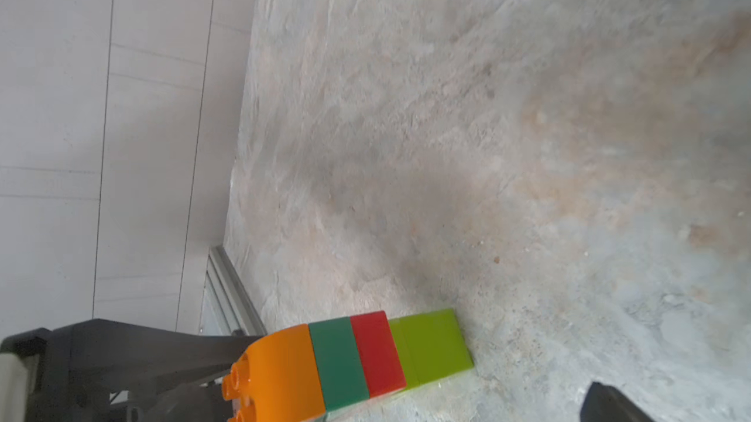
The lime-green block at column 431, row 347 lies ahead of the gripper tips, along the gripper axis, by 8 cm.
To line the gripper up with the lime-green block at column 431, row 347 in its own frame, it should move 2 cm to the right and 8 cm down.
